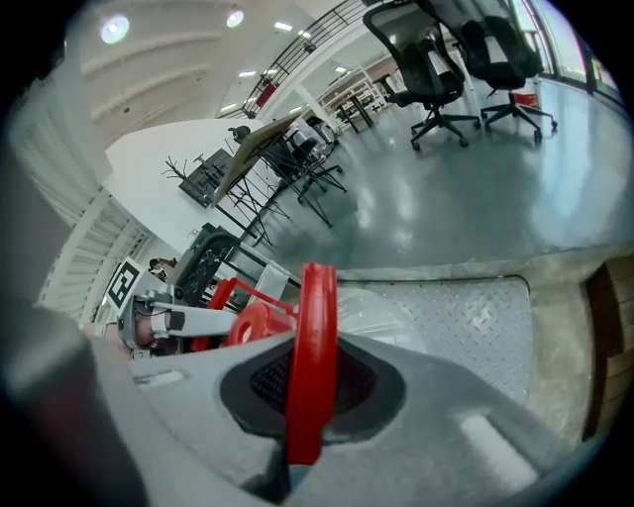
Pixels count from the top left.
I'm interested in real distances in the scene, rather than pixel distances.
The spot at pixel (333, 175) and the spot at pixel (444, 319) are 1.8m apart.
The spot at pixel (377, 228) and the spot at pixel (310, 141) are 1.2m apart.
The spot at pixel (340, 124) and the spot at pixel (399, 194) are 5.5m apart.
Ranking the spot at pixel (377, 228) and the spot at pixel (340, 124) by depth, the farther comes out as the spot at pixel (340, 124).
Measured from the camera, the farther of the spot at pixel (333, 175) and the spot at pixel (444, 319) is the spot at pixel (333, 175).
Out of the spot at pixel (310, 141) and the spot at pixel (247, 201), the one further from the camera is the spot at pixel (247, 201).
